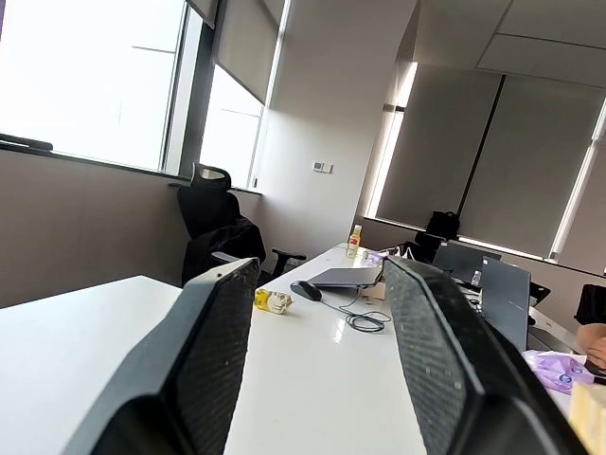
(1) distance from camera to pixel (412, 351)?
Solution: 7.4 centimeters
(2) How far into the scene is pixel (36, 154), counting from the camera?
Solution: 91.9 centimeters
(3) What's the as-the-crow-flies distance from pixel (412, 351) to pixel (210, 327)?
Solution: 5.0 centimeters
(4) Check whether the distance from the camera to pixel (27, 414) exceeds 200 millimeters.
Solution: yes
